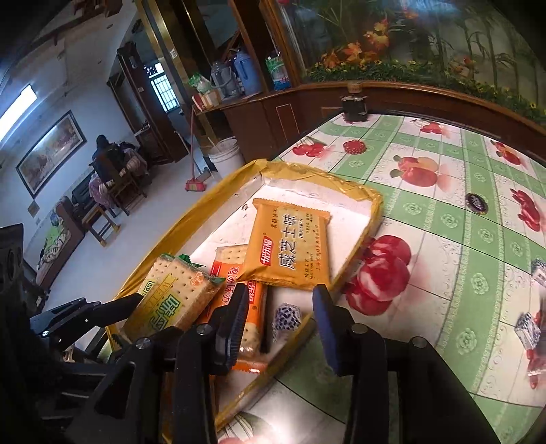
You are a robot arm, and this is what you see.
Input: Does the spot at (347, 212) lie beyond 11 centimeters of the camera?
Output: Yep
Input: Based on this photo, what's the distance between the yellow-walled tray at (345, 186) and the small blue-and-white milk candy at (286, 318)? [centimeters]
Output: About 14.8 centimeters.
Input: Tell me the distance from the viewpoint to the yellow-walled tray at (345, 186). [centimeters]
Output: That's 21.3 centimeters.
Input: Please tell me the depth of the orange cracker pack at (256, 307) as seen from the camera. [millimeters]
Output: 153 millimeters from the camera.
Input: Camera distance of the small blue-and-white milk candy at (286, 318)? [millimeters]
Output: I'd estimate 138 millimeters.
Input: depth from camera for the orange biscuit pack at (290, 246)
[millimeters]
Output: Maybe 176 millimeters.
